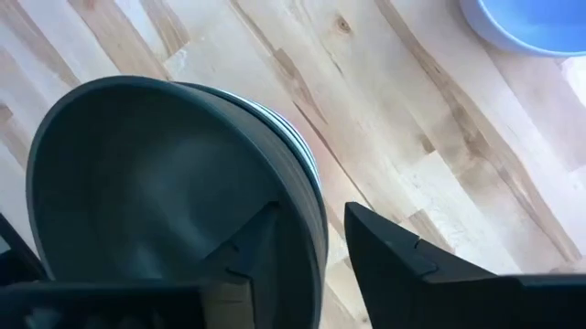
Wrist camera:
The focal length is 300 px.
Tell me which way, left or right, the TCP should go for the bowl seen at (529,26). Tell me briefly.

Hmm, right.

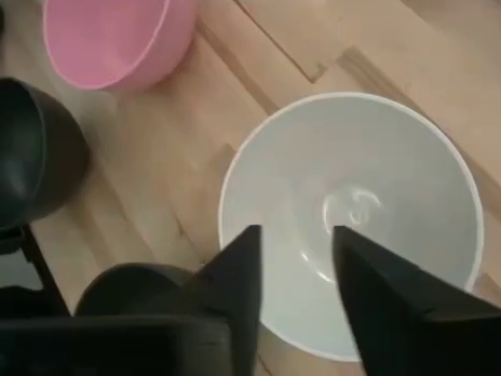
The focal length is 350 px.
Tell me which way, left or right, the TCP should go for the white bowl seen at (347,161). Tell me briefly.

Hmm, right.

